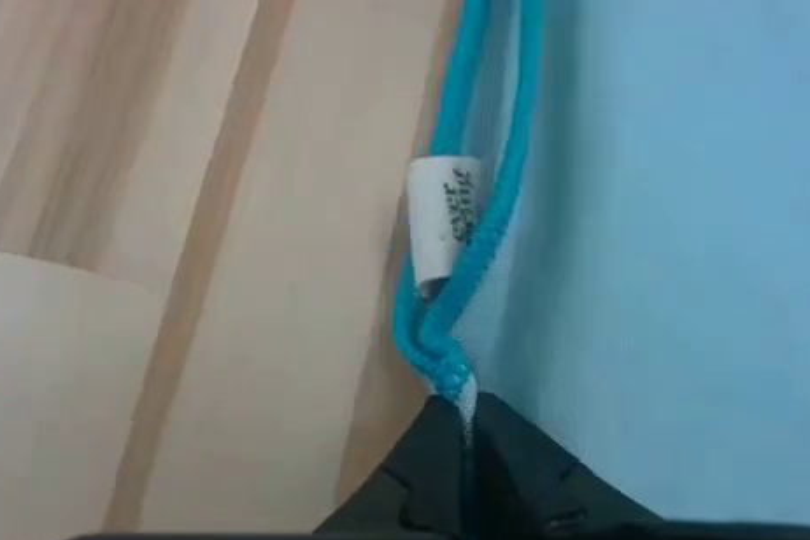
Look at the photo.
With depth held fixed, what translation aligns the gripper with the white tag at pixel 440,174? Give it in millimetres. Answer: 2 mm to the left, 42 mm up
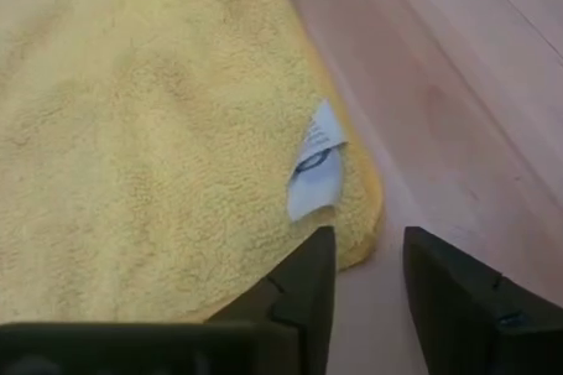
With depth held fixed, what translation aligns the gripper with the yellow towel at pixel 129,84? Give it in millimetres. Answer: 88 mm to the left, 33 mm up
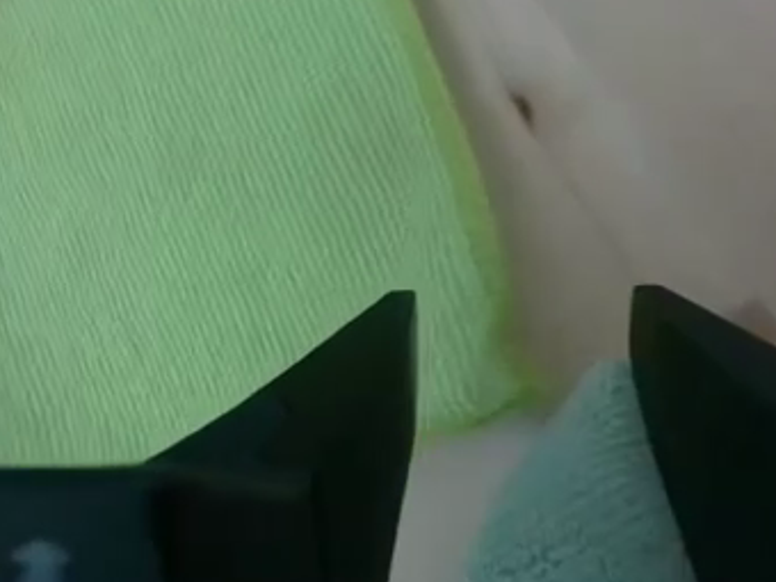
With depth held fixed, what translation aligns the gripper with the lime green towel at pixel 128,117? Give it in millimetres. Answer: 81 mm to the left, 16 mm up
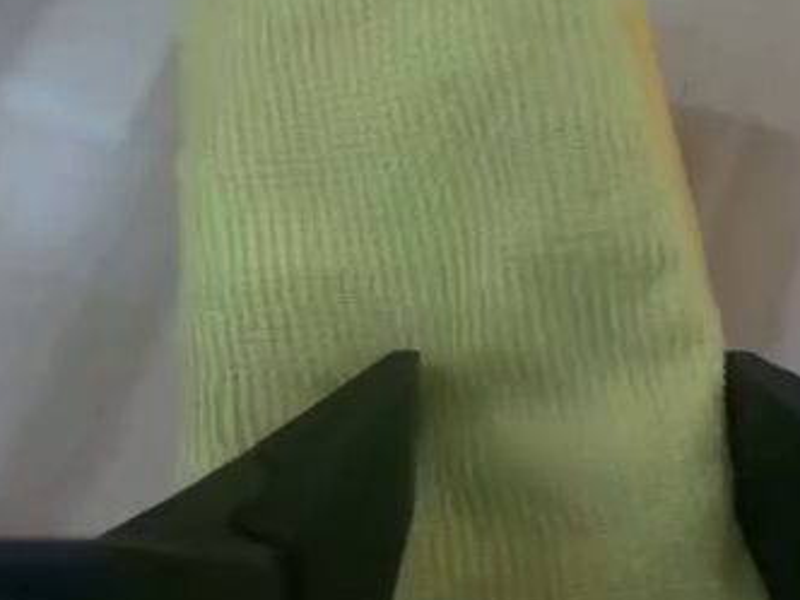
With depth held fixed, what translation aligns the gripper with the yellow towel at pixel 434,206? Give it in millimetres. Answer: 19 mm to the left, 21 mm up
